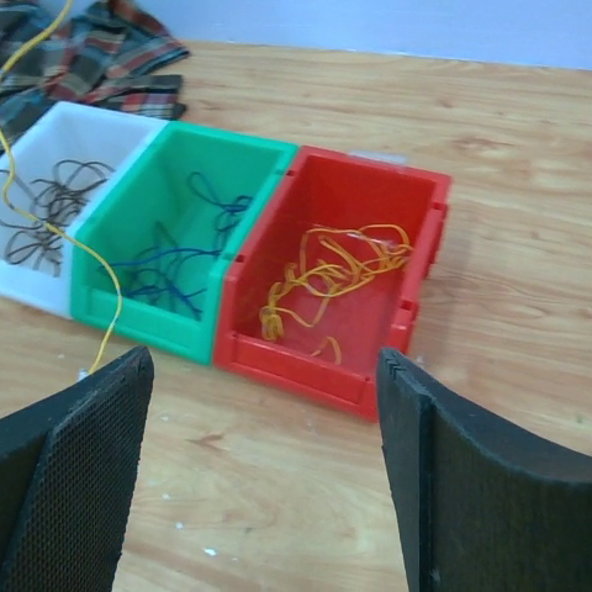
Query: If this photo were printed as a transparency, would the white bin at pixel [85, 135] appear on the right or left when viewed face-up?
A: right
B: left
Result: B
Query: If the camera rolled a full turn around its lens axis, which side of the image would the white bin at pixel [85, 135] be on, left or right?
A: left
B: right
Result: A
